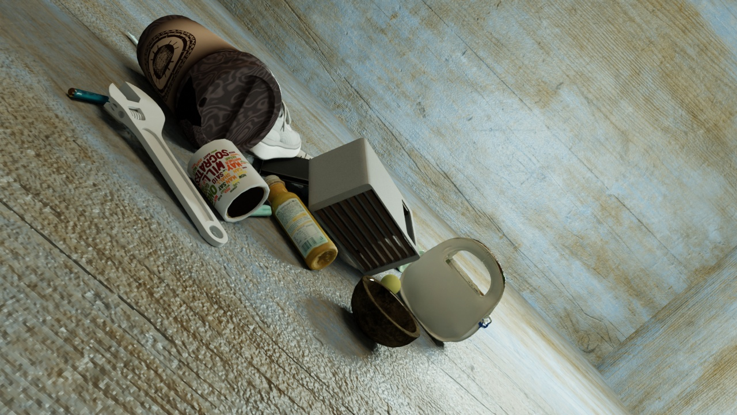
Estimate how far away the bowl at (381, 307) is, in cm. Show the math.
Edge pixels: (355, 286), (411, 342)
Actual size ≈ 12.0 cm
Size in the image = √((411 - 355)² + (342 - 286)²) = 79 px
Focal length ≈ 530 px
Distance from the camera = focal length · actual size / size in the image = 530 · 12.0 / 79 = 80.5 cm
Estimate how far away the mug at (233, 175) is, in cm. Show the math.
Edge pixels: (201, 146), (254, 212)
Actual size ≈ 11.9 cm
Size in the image = √((254 - 201)² + (212 - 146)²) = 85 px
Distance from the camera = focal length · actual size / size in the image = 530 · 11.9 / 85 = 74.2 cm
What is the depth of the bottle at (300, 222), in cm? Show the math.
Edge pixels: (267, 175), (328, 265)
Actual size ≈ 17.7 cm
Size in the image = √((328 - 267)² + (265 - 175)²) = 109 px
Distance from the camera = focal length · actual size / size in the image = 530 · 17.7 / 109 = 86.1 cm
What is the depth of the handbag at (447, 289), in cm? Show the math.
Edge pixels: (414, 315), (497, 260)
Actual size ≈ 20.4 cm
Size in the image = √((497 - 414)² + (315 - 260)²) = 100 px
Distance from the camera = focal length · actual size / size in the image = 530 · 20.4 / 100 = 108.1 cm
